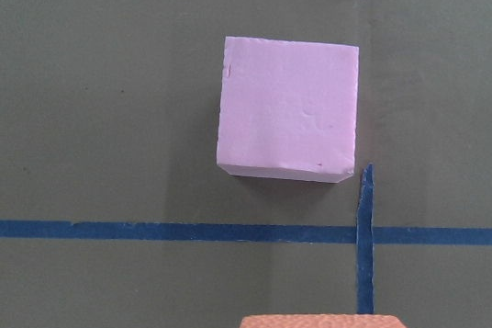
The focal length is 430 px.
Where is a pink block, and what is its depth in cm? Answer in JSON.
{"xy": [288, 100], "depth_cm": 19.3}
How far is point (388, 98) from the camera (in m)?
0.256
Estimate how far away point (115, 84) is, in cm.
24.9
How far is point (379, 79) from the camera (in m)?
0.257
